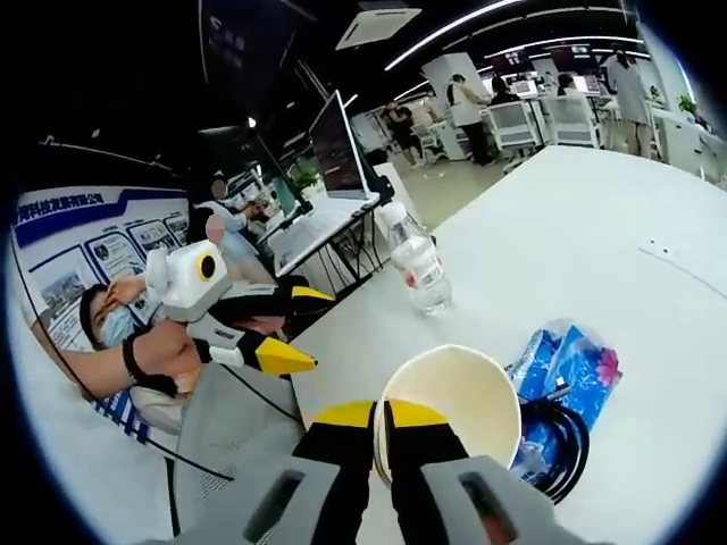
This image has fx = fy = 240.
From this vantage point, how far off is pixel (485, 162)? 2.79 meters, roughly.
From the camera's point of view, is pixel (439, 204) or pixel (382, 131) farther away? I think pixel (382, 131).
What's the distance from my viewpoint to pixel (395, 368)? I'd estimate 0.32 meters.
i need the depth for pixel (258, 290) 0.25 meters, roughly.
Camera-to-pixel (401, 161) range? Roughly 4.60 meters from the viewpoint.
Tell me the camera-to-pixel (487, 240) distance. Depth: 0.43 meters.
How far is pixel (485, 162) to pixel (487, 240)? Looks like 3.17 meters.
